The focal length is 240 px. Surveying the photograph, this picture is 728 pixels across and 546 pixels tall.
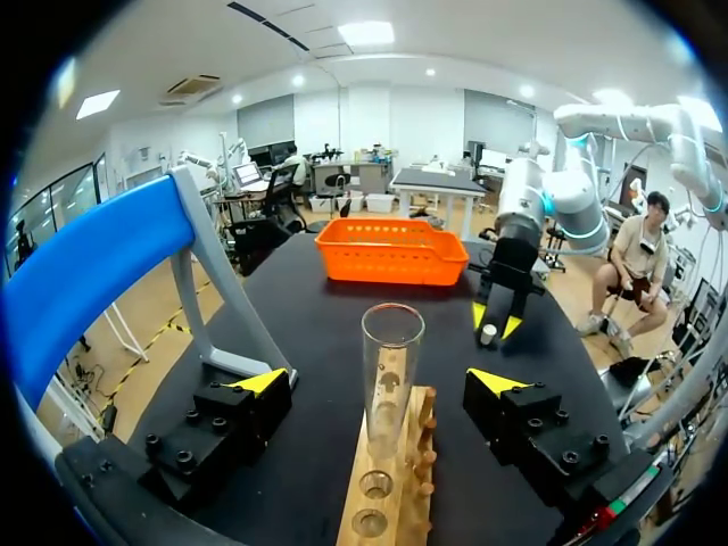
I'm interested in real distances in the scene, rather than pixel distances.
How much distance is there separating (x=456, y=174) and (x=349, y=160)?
2.416m

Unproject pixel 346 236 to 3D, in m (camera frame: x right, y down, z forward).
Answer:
(-0.069, -0.116, 0.569)

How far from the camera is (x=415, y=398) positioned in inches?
9.89

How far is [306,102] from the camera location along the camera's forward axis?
4.100 metres

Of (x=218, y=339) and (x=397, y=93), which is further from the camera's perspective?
(x=397, y=93)

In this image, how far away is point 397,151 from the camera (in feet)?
14.648

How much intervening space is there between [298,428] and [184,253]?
0.229 metres

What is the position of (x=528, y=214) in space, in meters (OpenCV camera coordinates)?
(0.256, -0.118, 0.334)

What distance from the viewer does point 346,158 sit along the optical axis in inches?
179.53

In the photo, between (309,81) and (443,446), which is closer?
(443,446)

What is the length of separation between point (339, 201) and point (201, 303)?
2564mm

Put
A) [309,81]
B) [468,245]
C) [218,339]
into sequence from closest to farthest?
[218,339]
[468,245]
[309,81]

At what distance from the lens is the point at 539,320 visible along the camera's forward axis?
37.5 cm

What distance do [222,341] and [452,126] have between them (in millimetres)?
5429

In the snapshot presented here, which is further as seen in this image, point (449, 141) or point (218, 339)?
point (449, 141)

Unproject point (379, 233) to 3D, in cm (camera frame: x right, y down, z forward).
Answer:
(1.0, -12.0, 56.3)

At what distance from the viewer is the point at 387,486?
0.540 feet

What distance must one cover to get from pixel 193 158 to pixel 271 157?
355.2 cm

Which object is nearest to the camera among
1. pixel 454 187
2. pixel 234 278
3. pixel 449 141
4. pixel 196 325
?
pixel 234 278

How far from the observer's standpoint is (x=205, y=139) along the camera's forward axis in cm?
359.2

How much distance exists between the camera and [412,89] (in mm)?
3733

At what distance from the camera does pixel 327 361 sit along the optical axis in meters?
0.316

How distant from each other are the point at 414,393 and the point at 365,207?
368.5 centimetres
